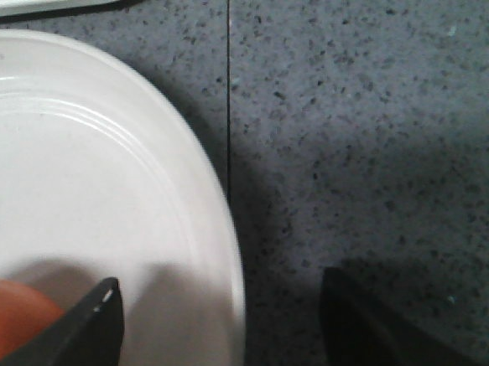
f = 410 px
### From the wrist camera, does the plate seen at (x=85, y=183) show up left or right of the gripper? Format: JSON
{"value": "left"}

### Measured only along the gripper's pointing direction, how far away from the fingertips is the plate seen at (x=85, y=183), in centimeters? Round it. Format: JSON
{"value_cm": 5}

